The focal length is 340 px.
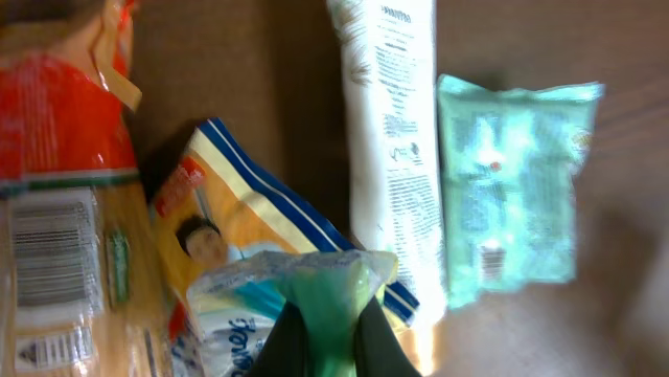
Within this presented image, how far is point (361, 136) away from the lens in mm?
151

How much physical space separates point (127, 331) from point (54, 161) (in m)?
0.066

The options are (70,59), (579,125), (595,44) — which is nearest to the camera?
(70,59)

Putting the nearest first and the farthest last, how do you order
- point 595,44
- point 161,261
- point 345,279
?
point 345,279
point 161,261
point 595,44

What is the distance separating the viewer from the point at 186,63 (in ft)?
0.565

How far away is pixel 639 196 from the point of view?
241 millimetres

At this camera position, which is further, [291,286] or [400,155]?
[400,155]

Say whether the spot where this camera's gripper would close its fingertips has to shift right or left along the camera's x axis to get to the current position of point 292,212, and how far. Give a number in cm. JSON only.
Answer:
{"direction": "left", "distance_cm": 2.0}

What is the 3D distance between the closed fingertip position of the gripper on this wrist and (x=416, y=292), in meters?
0.075

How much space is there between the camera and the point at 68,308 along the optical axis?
114 mm

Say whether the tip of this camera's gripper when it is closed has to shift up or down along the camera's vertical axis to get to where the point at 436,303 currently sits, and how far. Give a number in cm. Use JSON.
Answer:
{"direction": "down", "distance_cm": 2.2}

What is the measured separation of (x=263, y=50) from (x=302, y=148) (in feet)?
0.180

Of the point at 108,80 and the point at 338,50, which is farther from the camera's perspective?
the point at 338,50

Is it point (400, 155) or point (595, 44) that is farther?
point (595, 44)

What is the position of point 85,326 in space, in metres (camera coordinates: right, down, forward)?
(-0.087, 0.047, 0.116)

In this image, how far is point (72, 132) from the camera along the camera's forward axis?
4.50 inches

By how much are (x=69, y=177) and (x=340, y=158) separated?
0.123m

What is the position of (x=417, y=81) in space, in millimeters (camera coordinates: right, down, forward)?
(42, -56, 174)

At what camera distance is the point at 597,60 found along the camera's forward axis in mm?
220

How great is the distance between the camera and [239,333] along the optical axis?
0.136 meters

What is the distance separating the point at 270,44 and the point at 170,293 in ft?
0.430

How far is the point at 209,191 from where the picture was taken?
0.155 meters

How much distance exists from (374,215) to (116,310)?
0.354ft

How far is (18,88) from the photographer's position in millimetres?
112

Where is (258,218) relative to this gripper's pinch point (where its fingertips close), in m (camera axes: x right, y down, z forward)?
(-0.035, -0.020, 0.061)

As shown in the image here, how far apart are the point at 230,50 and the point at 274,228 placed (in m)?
0.096

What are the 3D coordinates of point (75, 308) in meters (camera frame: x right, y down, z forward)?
(-0.089, 0.041, 0.115)
